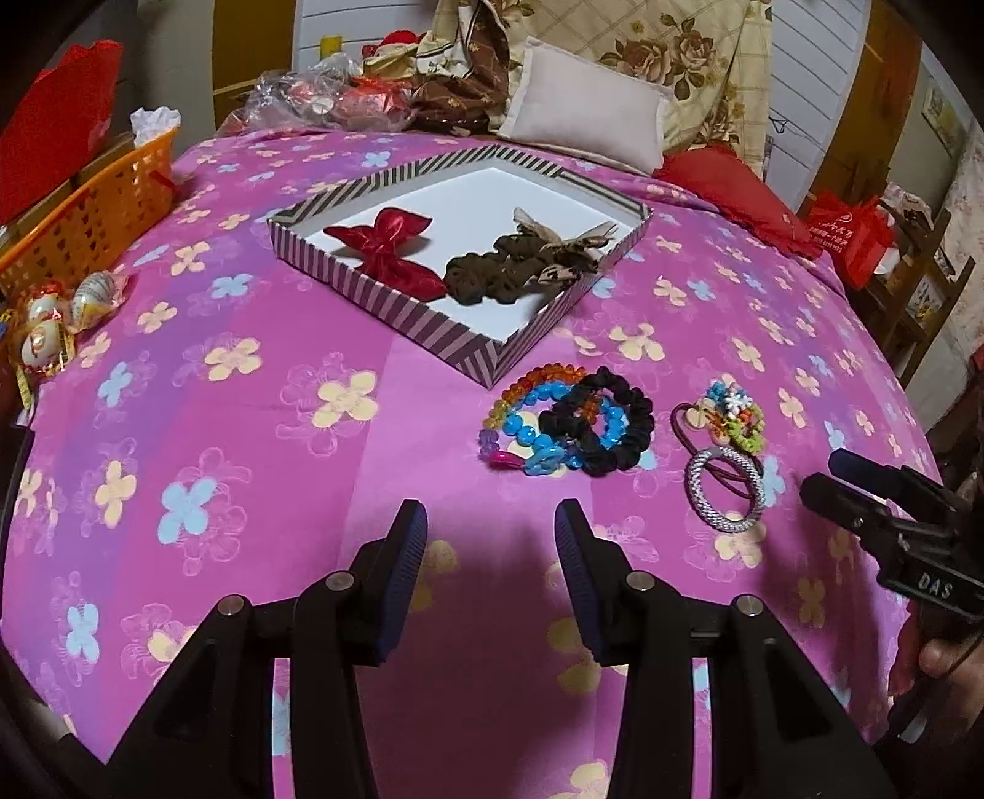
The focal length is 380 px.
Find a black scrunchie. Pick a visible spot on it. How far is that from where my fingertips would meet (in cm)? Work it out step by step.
Where the fingertips would meet: at (492, 511), depth: about 13.1 cm
Black scrunchie: at (558, 423), depth: about 18.4 cm
Forward = object depth - fingertip depth = 18.4 - 13.1 = 5.3 cm
Right of the fingertips: about 3.3 cm
Down from the fingertips: about -3.0 cm
Total distance = sqrt(forward^2 + right^2 + down^2) = sqrt(5.3^2 + 3.3^2 + (-3.0)^2) = 6.9 cm
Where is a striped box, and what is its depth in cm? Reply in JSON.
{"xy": [473, 353], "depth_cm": 19.6}
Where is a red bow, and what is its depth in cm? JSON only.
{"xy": [394, 225], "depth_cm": 26.2}
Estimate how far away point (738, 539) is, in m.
0.18
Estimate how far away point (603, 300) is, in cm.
28.6
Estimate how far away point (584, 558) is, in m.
0.09
